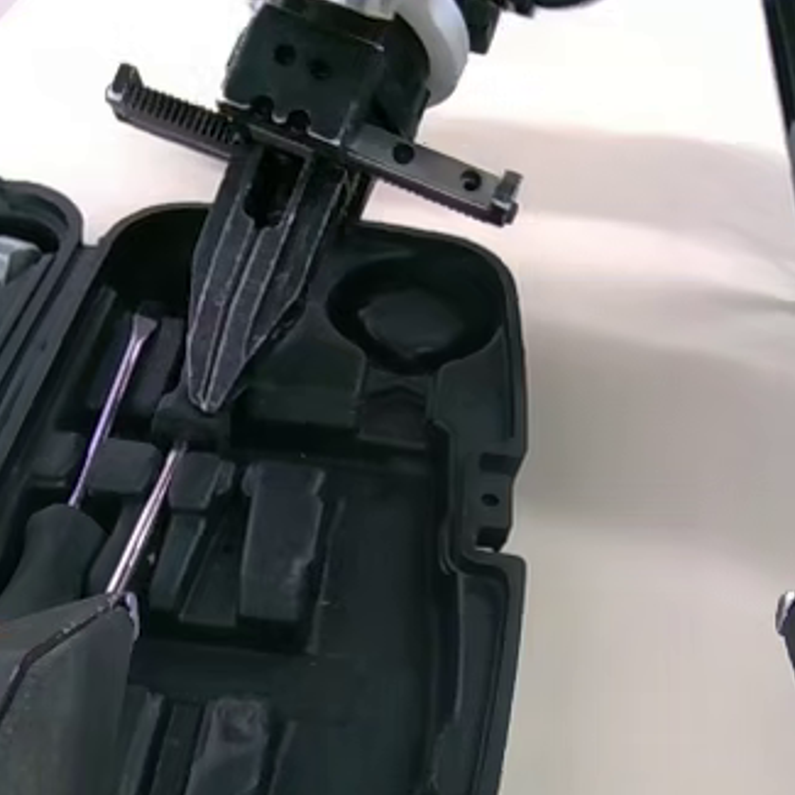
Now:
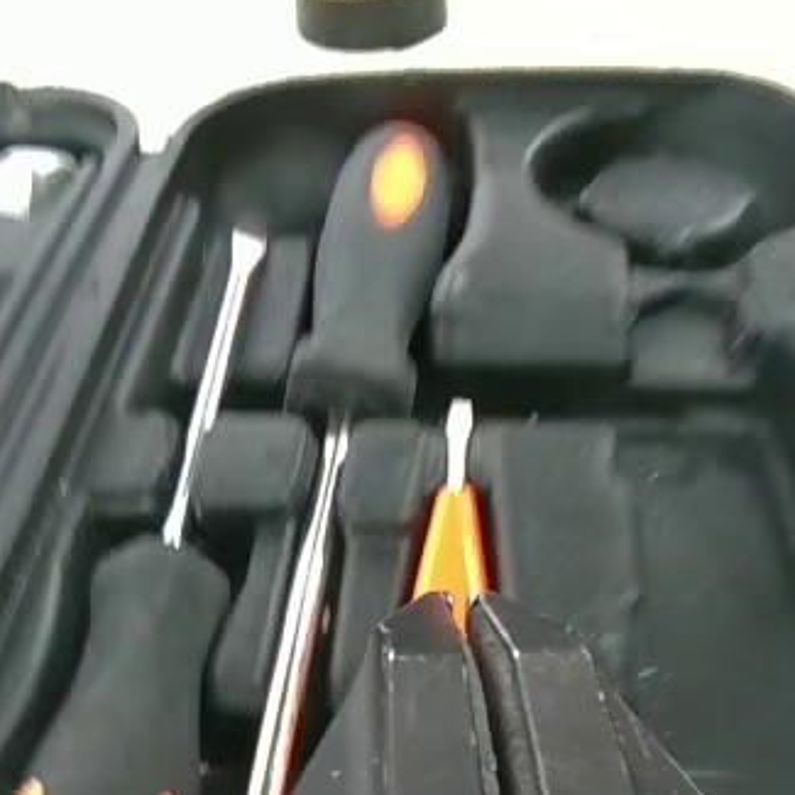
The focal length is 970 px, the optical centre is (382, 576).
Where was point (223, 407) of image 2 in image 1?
[114, 430]
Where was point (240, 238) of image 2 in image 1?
[140, 319]
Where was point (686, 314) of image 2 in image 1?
[400, 399]
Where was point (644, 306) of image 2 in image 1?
[372, 395]
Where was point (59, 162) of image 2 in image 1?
[28, 244]
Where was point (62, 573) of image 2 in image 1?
[11, 517]
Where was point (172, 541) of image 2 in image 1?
[73, 505]
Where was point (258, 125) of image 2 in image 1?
[162, 235]
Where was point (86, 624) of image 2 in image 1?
[21, 547]
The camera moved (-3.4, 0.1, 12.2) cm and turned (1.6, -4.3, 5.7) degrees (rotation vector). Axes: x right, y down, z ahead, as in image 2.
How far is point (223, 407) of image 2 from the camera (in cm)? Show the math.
Same point in image 1: (114, 430)
Lens distortion: small
Without the rotation = (114, 430) rotated by (-1.6, 4.3, -5.7) degrees = (180, 483)
Parallax in y = 483 - 407 = 76 px
Pixels from centre = 483 - 576 = -93 px
Depth = (focal length × move down - pixels from centre × move ahead) / parallax = (970 × 0.1 - (-93) × 12.2) / 76 = (97 - (-1134.6)) / 76 = 1231.6 / 76 = 16.2 cm
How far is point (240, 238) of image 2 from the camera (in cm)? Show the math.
Same point in image 1: (140, 319)
Lens distortion: small
Without the rotation = (140, 319) rotated by (-1.6, 4.3, -5.7) degrees = (195, 373)
Parallax in y = 373 - 238 = 135 px
Pixels from centre = 373 - 576 = -203 px
Depth = (focal length × move down - pixels from centre × move ahead) / parallax = (970 × 0.1 - (-203) × 12.2) / 135 = (97 - (-2476.6)) / 135 = 2573.6 / 135 = 19.1 cm
